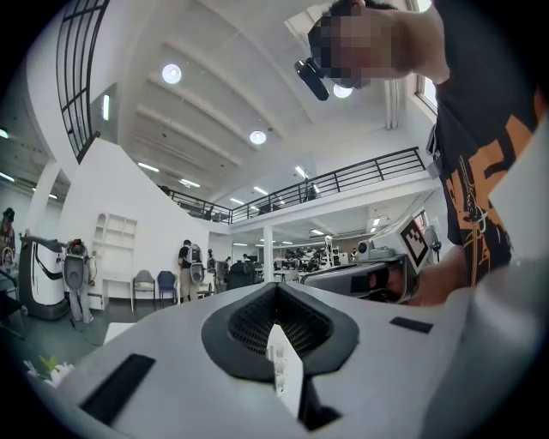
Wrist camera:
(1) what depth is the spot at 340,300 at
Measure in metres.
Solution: Around 0.068 metres
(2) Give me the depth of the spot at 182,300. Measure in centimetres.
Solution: Around 235.4 centimetres
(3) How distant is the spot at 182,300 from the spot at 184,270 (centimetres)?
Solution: Around 81.8 centimetres
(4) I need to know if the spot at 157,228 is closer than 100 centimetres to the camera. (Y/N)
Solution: N
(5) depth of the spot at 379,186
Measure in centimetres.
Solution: Around 261.3 centimetres
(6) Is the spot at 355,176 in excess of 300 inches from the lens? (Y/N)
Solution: N
